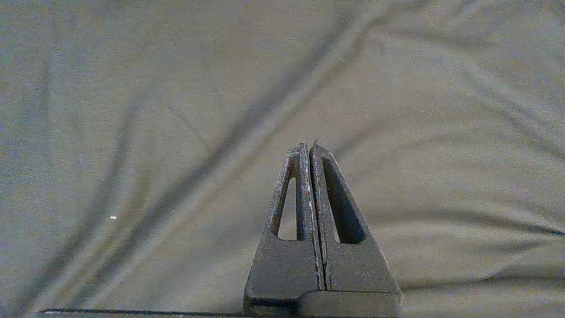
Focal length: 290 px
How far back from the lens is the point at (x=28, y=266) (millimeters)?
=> 168
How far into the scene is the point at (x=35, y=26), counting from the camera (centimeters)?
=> 15.8
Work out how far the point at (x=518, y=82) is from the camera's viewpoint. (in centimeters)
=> 24.0
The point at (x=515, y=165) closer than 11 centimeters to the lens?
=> Nope
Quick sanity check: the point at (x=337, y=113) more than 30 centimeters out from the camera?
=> Nope
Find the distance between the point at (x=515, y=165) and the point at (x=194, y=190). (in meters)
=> 0.256
